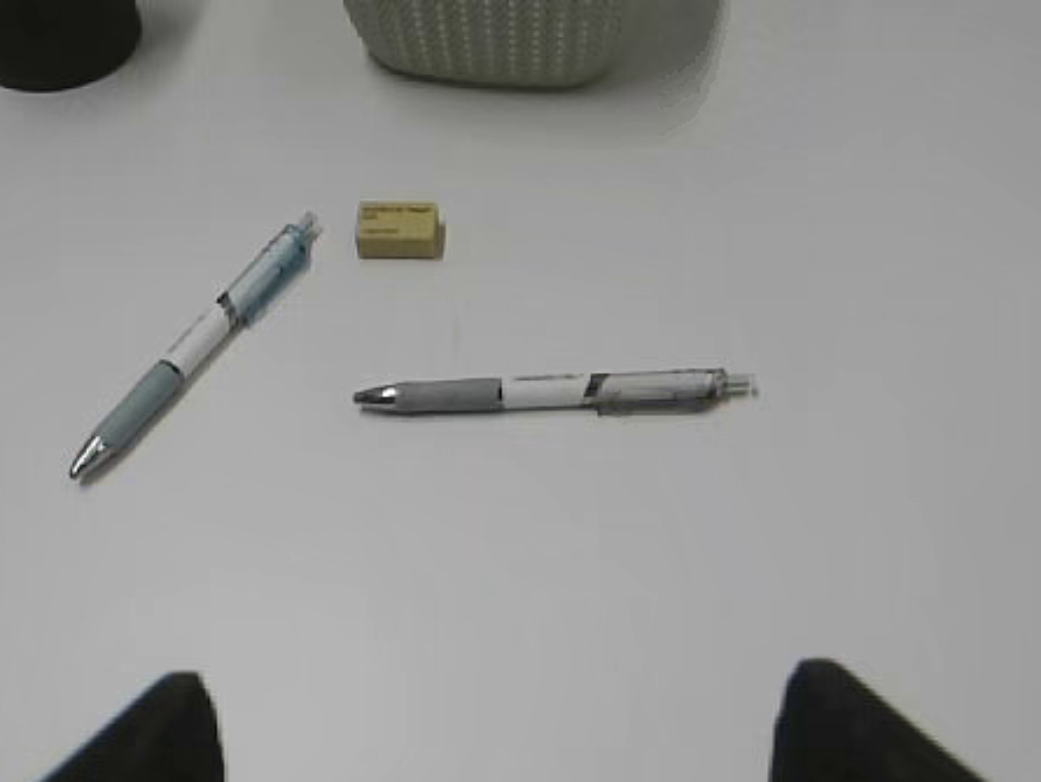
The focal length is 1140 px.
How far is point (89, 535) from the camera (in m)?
0.390
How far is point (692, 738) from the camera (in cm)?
34.8
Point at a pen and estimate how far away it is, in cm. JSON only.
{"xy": [283, 257], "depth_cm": 45.1}
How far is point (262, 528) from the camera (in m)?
0.391
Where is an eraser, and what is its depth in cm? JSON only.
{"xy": [397, 232], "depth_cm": 45.4}
